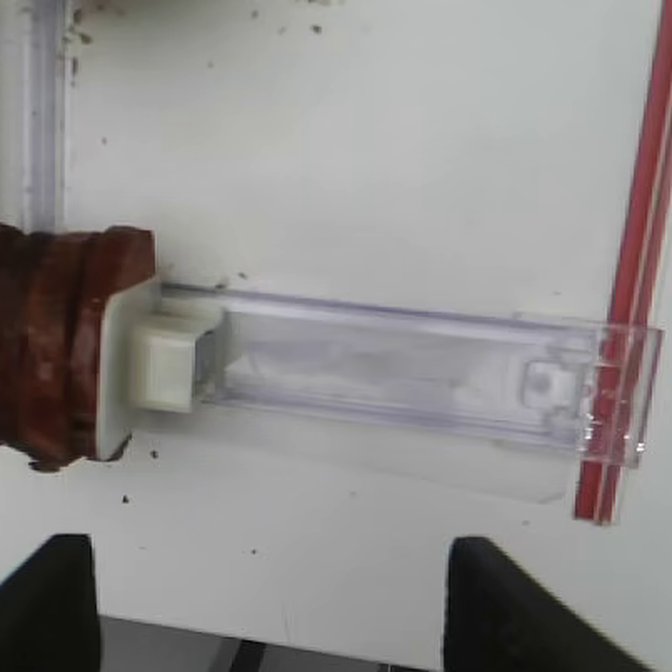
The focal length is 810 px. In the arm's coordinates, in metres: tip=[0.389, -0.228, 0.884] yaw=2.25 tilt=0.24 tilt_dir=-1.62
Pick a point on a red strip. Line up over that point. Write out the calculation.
Red strip: at (632, 257)
Where the gripper would land: (343, 398)
Gap right in the image ≈ 0.075 m
Gap up in the image ≈ 0.042 m
Image right, in the arm's axes = (cos(yaw), sin(yaw)) = (cos(2.25), sin(2.25)) = (-0.628, 0.778)
Image up, in the arm's axes = (-sin(yaw), cos(yaw)) = (-0.778, -0.628)
Move = gap right · image right + gap up · image up = 0.075 · (-0.628, 0.778) + 0.042 · (-0.778, -0.628) = (-0.080, 0.032) m
Goal = tip + move = (0.389, -0.228) + (-0.080, 0.032) = (0.309, -0.196) m
Distance to move = √((-0.080)² + 0.032²) = 0.086 m
Lined up already (within 0.02 m)? 0.086 ≥ 0.02, so no
